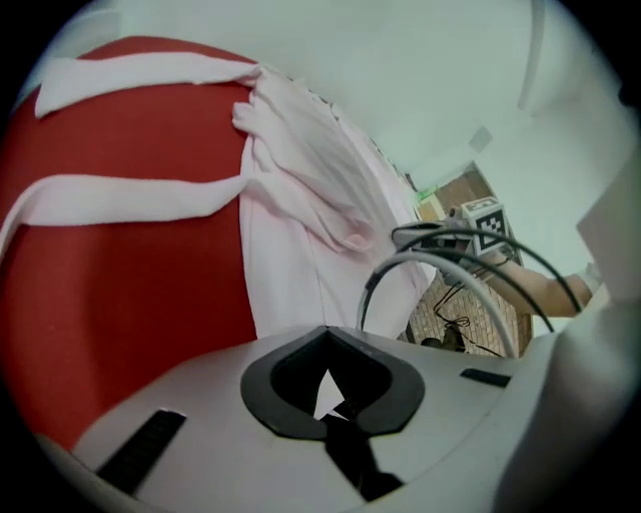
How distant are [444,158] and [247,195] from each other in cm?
170.5

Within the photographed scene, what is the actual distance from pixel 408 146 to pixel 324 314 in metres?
1.260

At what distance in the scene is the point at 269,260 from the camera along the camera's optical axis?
9.3cm

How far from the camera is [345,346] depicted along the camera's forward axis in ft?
0.269

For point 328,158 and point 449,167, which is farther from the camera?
point 449,167

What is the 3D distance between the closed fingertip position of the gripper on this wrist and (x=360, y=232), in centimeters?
11.5

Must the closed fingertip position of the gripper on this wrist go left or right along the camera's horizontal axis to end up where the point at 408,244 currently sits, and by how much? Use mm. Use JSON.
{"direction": "right", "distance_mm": 136}

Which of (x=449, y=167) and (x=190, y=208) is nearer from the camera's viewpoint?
(x=190, y=208)

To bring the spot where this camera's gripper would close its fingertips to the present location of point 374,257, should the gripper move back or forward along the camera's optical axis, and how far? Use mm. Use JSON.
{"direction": "forward", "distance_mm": 78}

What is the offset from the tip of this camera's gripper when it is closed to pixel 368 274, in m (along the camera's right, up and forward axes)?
(0.041, 0.031, 0.054)

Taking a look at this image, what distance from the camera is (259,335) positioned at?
0.255ft

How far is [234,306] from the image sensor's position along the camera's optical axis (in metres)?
0.074

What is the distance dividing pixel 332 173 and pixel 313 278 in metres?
0.145

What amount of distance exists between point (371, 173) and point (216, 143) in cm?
30.8

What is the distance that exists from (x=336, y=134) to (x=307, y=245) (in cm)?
27.2

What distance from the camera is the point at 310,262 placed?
11.4 centimetres

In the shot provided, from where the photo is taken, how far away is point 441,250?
220mm

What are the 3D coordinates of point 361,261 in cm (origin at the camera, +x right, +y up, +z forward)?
(4.1, -0.8, 16.5)

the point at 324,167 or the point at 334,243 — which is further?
the point at 324,167

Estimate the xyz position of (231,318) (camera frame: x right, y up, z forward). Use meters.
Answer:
(-0.050, -0.035, 0.071)

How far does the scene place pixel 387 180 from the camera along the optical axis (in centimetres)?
40.4

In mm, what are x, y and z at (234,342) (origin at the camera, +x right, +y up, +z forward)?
(-49, -49, 69)

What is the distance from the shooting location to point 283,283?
0.095 m

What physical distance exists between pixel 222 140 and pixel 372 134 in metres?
0.932

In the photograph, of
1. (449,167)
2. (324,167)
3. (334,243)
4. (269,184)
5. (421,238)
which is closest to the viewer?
(269,184)

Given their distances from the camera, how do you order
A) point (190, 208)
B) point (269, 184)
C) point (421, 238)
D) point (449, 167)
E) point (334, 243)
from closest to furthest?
point (190, 208) < point (269, 184) < point (334, 243) < point (421, 238) < point (449, 167)

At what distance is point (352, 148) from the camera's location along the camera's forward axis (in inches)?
11.46
